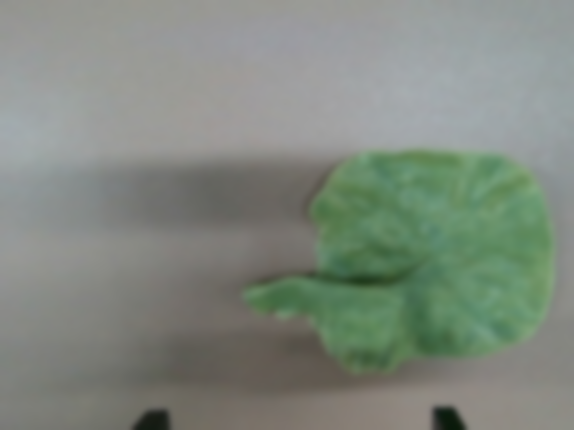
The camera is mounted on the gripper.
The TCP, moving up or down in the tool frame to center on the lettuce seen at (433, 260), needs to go 0.05 meters up.
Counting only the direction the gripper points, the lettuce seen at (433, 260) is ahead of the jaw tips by 0.05 meters.
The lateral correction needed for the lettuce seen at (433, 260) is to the right.
